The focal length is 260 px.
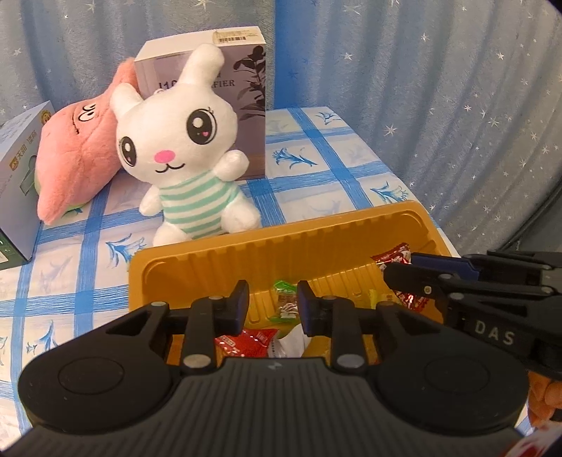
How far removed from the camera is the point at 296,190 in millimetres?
341

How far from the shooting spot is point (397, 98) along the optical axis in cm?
48.1

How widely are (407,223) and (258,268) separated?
15.0 centimetres

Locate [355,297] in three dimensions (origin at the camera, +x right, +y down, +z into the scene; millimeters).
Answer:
(81, 74, 245)

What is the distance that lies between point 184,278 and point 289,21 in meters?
0.457

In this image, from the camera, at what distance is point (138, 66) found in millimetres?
203

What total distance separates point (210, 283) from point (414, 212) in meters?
0.203

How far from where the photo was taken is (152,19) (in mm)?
337

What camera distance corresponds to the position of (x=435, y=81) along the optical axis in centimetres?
41.7

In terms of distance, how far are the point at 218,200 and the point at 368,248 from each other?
6.08 inches

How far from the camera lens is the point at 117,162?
0.296 metres

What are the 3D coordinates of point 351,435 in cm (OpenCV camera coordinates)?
(1.5, 4.1, 3.6)

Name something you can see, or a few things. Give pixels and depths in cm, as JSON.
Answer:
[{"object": "tray", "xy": [224, 259], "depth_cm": 20.7}]

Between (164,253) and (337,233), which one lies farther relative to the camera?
(337,233)

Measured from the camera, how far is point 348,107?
0.507m

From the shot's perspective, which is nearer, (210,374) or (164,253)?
(210,374)

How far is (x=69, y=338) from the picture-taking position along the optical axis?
7.74 inches

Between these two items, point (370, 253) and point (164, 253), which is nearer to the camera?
point (164, 253)
